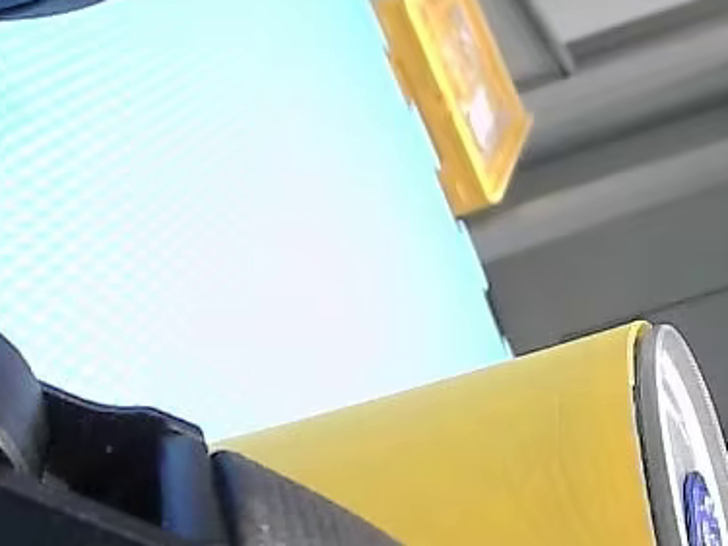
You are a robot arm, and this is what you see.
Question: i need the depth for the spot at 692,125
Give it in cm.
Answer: 235.4 cm

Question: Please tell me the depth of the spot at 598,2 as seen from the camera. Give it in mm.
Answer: 2577 mm

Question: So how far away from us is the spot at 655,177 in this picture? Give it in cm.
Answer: 164.7 cm

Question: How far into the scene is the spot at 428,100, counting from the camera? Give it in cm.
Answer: 163.3 cm

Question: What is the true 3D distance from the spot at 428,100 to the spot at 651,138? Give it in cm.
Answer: 86.8 cm

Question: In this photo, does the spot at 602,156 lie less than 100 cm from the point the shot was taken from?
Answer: nope

